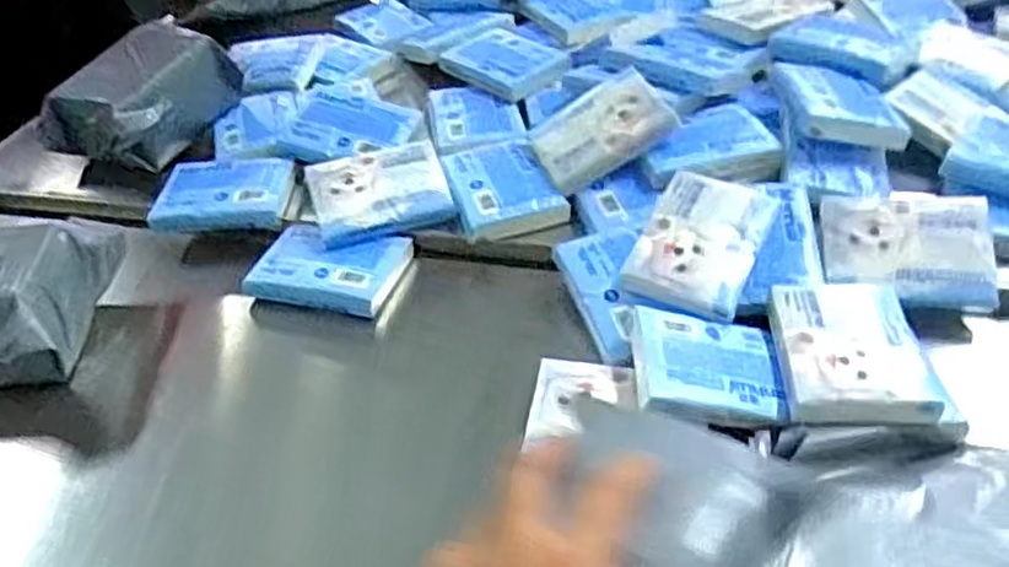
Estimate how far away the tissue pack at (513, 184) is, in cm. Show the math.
Opposite edges: (461, 229), (568, 201)
Real size ~ 9.6 cm
Size in pixels = sqrt((568 - 461)**2 + (229 - 201)**2) = 111 px
Focal length ~ 810 px
Depth = focal length * real size / size in pixels = 810 * 9.6 / 111 = 70.1 cm
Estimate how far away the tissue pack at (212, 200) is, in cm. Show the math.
Opposite edges: (156, 197), (292, 193)
Real size ~ 12.4 cm
Size in pixels = sqrt((292 - 156)**2 + (197 - 193)**2) = 136 px
Depth = focal length * real size / size in pixels = 810 * 12.4 / 136 = 73.9 cm
